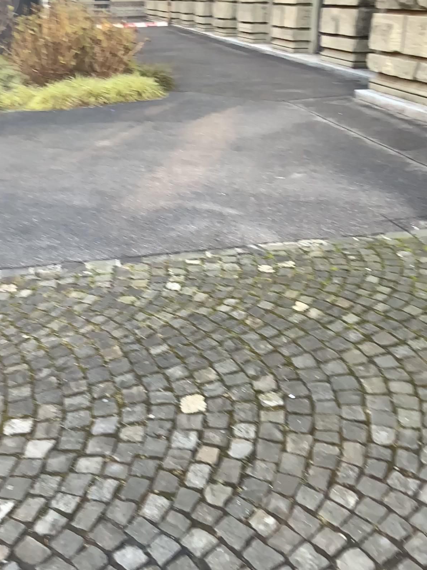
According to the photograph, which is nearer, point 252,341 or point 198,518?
point 198,518

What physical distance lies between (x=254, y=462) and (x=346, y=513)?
0.35 meters

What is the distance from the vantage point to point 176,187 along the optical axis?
4.79 meters

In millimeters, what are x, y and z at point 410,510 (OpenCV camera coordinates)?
(610, 698, 1765)

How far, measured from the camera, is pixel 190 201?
4.43m

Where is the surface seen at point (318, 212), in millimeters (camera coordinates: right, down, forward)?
(773, -534, 4210)

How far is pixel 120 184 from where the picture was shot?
4.81 m

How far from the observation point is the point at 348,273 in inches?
129

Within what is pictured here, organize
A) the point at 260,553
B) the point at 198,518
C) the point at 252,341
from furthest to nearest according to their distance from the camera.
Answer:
1. the point at 252,341
2. the point at 198,518
3. the point at 260,553

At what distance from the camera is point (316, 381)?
2.37m

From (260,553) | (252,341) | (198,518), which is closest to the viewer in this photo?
(260,553)

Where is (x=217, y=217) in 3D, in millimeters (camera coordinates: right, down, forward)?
(25, -485, 4112)

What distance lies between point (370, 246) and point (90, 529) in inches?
101

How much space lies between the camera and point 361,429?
6.87 feet

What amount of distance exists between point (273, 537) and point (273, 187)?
346cm

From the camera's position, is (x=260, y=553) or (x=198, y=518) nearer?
(x=260, y=553)

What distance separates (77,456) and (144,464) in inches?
9.5

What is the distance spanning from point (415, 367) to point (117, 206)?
2.52 m

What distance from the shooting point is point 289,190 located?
15.4 feet

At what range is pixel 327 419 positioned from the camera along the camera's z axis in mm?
2151

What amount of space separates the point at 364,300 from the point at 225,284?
0.75 m

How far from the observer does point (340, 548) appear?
5.38 feet
